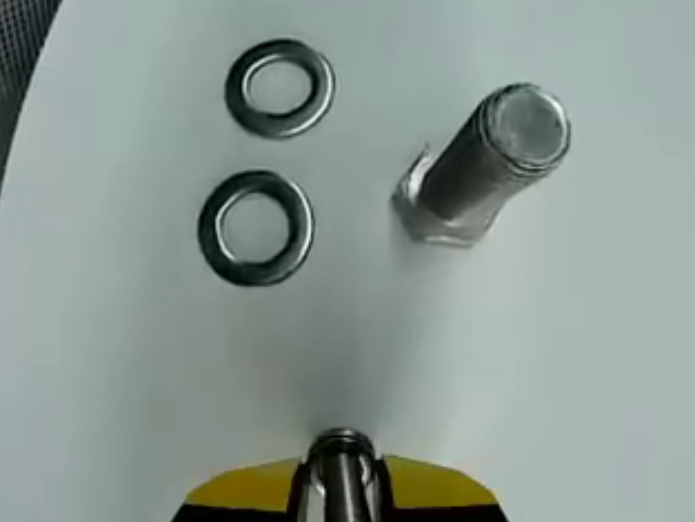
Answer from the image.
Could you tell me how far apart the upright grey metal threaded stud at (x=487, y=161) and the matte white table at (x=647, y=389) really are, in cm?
12.2
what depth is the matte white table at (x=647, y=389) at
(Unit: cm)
13.5
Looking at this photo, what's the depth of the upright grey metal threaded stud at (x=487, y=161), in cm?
8.3
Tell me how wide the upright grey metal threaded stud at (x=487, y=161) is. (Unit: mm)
17
